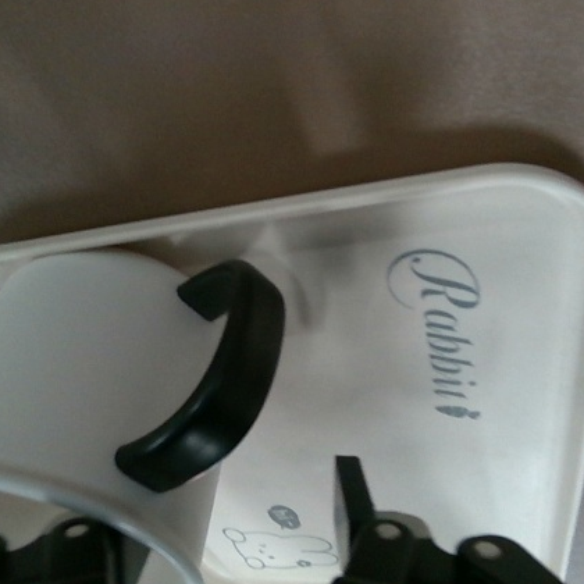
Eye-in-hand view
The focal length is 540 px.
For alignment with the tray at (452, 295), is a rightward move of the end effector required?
Yes
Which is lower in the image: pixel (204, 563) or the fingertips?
Pixel (204, 563)
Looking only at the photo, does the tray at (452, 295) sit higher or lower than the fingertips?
Higher
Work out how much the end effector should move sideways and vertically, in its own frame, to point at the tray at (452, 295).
Right: 0.065m; up: 0.062m
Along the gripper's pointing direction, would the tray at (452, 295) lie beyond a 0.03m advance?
No
